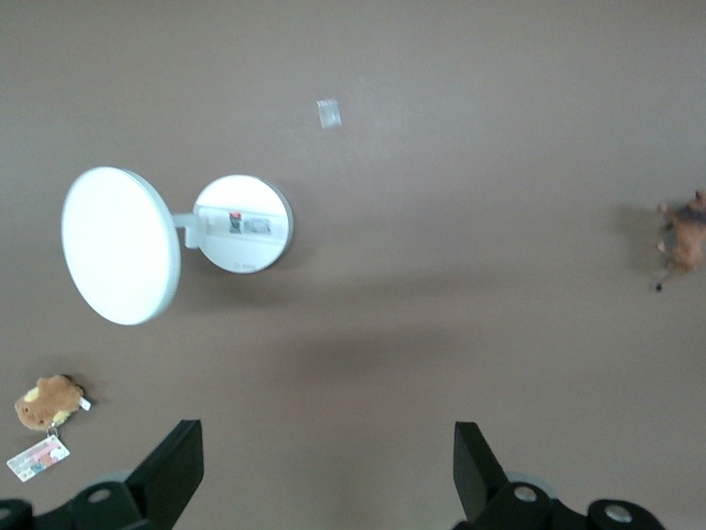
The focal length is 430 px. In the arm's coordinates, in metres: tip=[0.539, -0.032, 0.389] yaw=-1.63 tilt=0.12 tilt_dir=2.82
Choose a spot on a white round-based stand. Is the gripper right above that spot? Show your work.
White round-based stand: at (118, 226)
Where the gripper would land: (357, 255)
Gap right in the image ≈ -0.166 m
Gap up in the image ≈ 0.065 m
Image right, in the arm's axes = (cos(yaw), sin(yaw)) = (cos(-1.63), sin(-1.63)) = (-0.059, -0.998)
Image up, in the arm's axes = (-sin(yaw), cos(yaw)) = (0.998, -0.059)
Move = gap right × image right + gap up × image up = -0.166 × (-0.059, -0.998) + 0.065 × (0.998, -0.059) = (0.075, 0.162) m
Goal = tip + move = (0.539, -0.032) + (0.075, 0.162) = (0.614, 0.130) m
Distance to move = √(0.075² + 0.162²) = 0.179 m
Lined up (within 0.02 m)? 0.179 ≥ 0.02, so no
